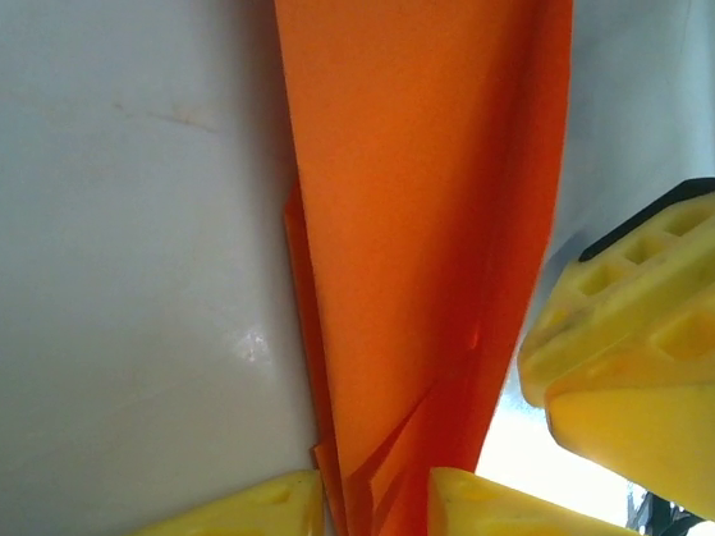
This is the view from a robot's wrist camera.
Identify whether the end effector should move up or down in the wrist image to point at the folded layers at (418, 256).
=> up
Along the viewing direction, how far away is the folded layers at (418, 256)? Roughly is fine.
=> roughly 0.10 meters
